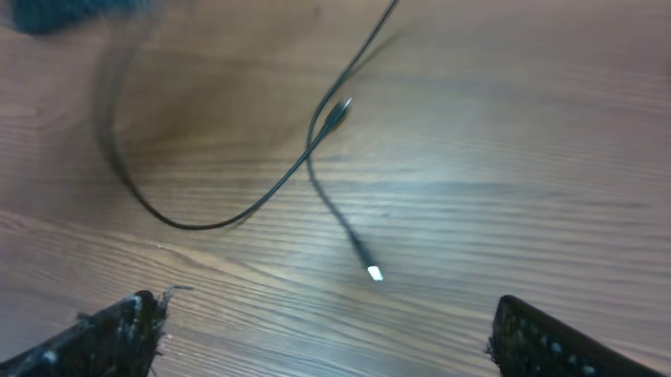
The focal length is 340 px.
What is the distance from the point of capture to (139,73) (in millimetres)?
386

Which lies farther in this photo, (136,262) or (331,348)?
(136,262)

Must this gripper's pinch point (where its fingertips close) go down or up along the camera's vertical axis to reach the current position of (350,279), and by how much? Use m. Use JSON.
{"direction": "down", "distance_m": 0.051}

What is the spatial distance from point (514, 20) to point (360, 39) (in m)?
0.15

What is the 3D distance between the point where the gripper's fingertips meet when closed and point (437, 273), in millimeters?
236

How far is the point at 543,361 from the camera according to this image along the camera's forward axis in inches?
2.92

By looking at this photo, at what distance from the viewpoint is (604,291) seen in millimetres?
286

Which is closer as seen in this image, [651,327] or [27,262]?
[651,327]

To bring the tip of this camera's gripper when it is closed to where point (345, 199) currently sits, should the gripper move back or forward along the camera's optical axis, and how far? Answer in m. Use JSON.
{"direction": "forward", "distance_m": 0.234}

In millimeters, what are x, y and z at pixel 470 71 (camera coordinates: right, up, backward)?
(137, 114, -336)

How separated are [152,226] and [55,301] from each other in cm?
12.8

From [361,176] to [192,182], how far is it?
0.17m

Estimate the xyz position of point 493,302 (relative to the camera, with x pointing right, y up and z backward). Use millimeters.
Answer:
(141, -101, -296)

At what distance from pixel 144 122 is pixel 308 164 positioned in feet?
0.64

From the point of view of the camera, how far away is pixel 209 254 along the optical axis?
13.25 inches

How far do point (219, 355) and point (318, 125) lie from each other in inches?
9.52

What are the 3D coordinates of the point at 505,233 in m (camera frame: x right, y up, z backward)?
(0.156, -0.042, -0.305)

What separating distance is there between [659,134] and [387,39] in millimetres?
265

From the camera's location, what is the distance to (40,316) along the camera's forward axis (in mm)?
348

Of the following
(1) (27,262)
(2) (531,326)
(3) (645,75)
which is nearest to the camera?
(2) (531,326)

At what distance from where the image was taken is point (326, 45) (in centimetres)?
36.1

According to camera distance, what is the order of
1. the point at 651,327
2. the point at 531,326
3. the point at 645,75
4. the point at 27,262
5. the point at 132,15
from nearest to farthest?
the point at 531,326, the point at 651,327, the point at 645,75, the point at 27,262, the point at 132,15

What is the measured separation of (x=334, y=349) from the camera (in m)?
0.31

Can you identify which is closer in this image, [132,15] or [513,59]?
[513,59]

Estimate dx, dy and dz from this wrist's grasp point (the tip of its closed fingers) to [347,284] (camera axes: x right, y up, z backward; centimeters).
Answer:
(1.4, -5.5, -22.0)

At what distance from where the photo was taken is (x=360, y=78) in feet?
1.15

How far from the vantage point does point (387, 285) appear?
0.31m
